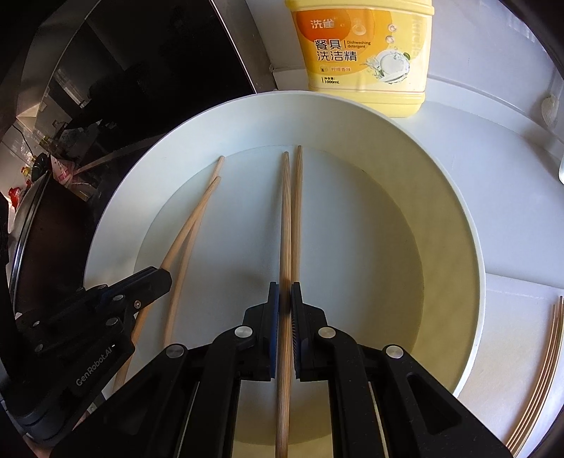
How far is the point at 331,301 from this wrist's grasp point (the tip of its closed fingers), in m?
0.030

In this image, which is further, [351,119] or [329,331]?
[351,119]

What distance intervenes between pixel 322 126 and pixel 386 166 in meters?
0.059

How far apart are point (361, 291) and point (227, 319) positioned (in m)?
0.095

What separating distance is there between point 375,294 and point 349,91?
0.647 ft

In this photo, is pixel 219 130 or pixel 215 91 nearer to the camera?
pixel 219 130

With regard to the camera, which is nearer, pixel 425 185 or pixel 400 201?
pixel 425 185

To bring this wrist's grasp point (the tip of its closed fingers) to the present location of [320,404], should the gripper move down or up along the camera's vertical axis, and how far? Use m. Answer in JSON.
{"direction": "down", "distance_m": 0.070}

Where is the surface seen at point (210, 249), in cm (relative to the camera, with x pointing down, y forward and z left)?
(0.7, 17.1, 5.9)

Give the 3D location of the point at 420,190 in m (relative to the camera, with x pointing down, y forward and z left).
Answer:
(-0.031, 0.111, -0.083)

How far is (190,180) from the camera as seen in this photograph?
20.8cm

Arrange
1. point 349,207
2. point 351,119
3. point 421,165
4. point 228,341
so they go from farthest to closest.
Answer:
point 349,207 → point 351,119 → point 421,165 → point 228,341

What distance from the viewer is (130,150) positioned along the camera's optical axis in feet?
1.151

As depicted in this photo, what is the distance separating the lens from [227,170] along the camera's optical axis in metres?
0.198

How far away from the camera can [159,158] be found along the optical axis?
0.175m

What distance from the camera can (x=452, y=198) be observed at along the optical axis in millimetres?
84

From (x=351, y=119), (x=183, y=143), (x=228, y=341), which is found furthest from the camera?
(x=183, y=143)

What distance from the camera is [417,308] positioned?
0.385 ft

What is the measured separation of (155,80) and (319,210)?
284 mm

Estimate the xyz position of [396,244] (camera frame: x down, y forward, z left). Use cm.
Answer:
(0.3, 13.6, -7.8)

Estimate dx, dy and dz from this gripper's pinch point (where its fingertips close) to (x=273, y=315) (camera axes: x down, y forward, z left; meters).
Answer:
(-0.004, -0.039, 0.006)

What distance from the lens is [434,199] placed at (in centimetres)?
10.0

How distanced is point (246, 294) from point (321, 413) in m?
0.100

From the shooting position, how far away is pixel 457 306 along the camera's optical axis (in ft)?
0.261

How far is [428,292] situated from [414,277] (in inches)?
0.58

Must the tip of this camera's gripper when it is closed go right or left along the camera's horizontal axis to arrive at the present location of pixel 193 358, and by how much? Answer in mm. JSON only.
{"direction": "left", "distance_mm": 35}

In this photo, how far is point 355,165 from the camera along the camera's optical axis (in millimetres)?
163
